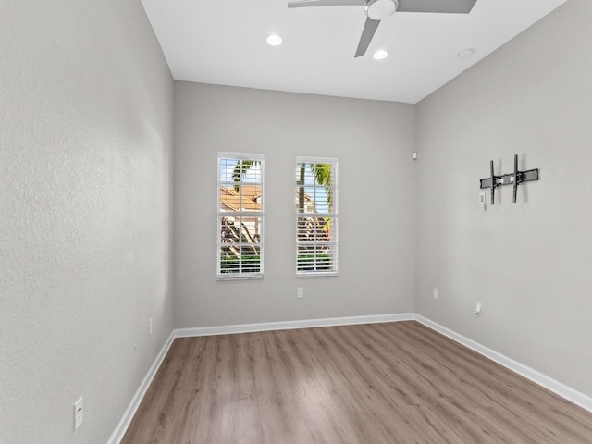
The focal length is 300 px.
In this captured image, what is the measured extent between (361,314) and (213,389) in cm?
228

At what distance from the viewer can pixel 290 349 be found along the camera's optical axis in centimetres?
319

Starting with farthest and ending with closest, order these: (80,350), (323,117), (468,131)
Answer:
(323,117), (468,131), (80,350)

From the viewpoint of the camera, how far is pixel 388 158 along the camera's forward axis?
13.8 feet

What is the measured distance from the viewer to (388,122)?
4215 millimetres

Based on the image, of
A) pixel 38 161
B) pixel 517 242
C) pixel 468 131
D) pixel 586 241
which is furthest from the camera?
pixel 468 131

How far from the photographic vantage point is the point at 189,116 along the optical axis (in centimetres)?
362

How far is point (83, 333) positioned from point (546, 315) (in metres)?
3.23

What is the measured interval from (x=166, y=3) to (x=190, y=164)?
1630 mm

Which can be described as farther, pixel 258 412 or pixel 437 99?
pixel 437 99

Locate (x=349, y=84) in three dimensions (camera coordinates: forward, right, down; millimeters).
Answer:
(3721, 651, -1680)

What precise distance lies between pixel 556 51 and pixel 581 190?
1.13 m

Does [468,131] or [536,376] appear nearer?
[536,376]

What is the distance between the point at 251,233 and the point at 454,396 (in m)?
2.59

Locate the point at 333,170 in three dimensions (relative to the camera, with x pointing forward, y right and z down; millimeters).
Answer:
(4070, 501, -687)

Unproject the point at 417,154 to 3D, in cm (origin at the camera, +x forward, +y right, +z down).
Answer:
(426, 170, -94)

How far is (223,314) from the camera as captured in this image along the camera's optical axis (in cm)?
368

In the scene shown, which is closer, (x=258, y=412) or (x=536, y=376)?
(x=258, y=412)

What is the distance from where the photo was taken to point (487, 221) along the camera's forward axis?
10.2 ft

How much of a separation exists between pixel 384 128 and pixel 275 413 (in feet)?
11.9

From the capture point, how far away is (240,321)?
12.2ft

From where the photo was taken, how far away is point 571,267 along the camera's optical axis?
2.31 meters

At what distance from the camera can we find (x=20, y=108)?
39.6 inches
